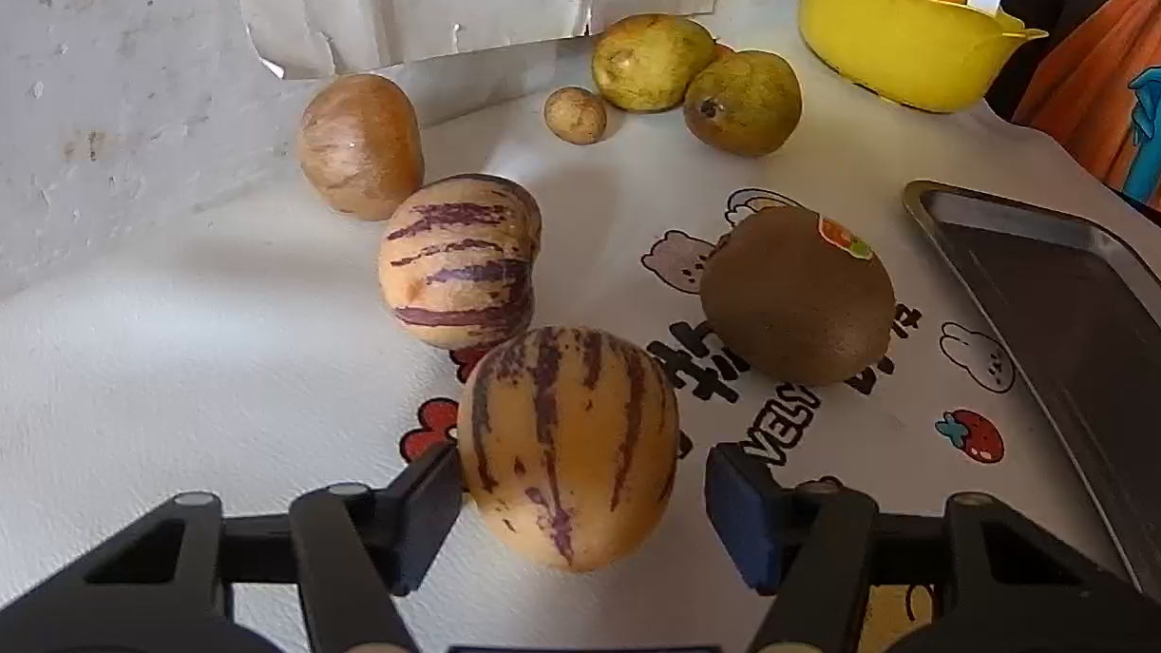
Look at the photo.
[request] Given that the striped melon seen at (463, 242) won't move, must the kiwi go left or right to reach it?
[reply] Left
[request] To get the small nut-like fruit seen at (574, 114) to the striped melon, which way does it have to go in the frame: down or up?
[reply] Down
[request] When the yellow bowl seen at (927, 54) is moved to the striped melon, does it go right or left in the photo?
[reply] Left
[request] If a person carried the kiwi to the small nut-like fruit seen at (574, 114), would they be moving it farther from the camera or closer to the camera?
[reply] Farther
